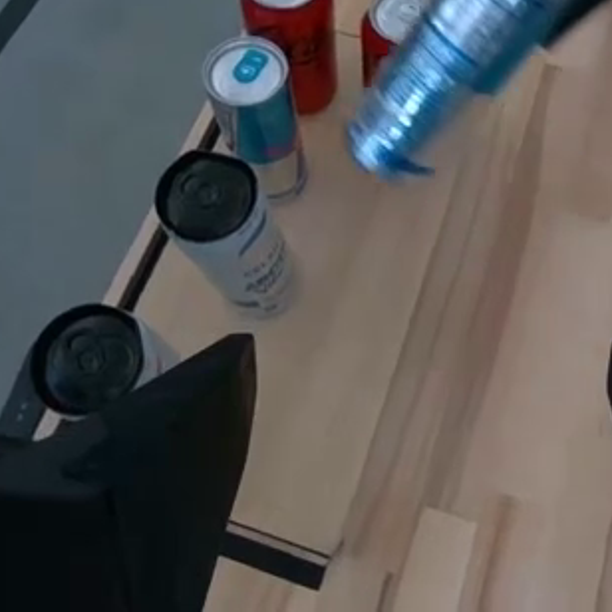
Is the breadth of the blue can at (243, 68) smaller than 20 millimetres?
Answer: No.
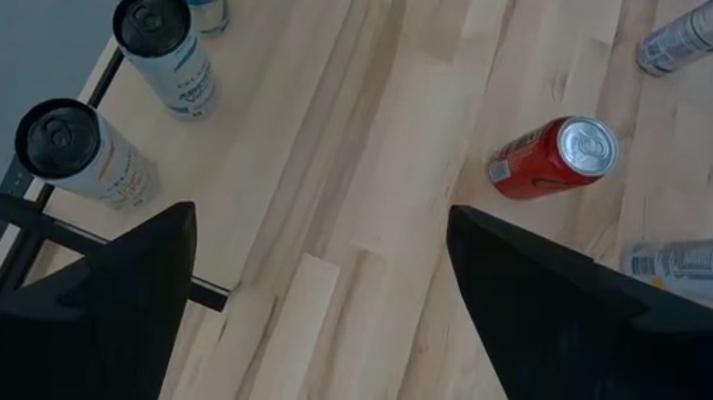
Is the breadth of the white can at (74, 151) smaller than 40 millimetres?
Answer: No.
